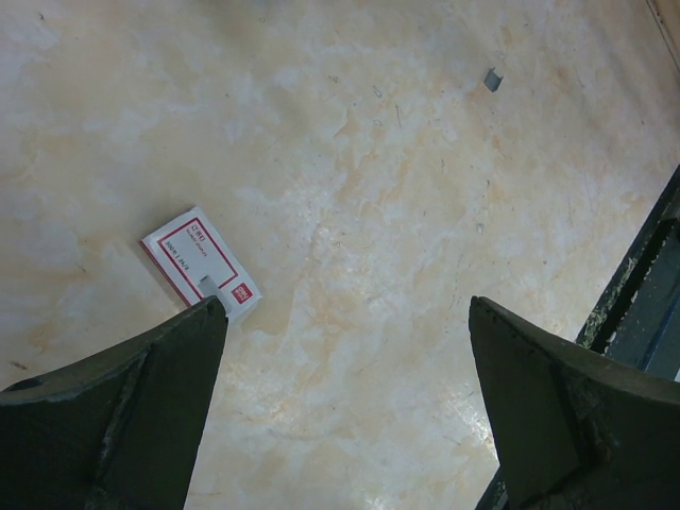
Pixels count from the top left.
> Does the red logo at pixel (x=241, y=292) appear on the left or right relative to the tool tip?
left
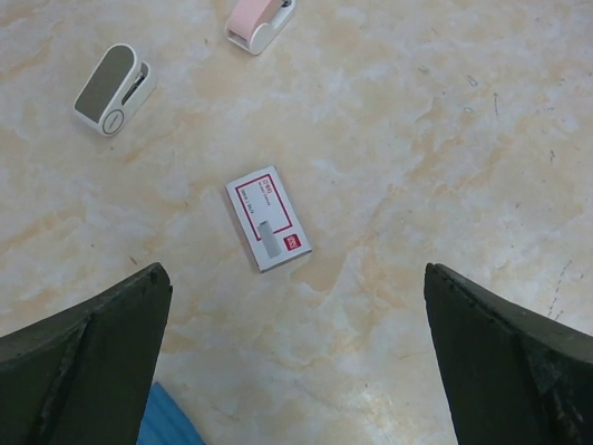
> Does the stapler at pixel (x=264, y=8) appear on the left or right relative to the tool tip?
left
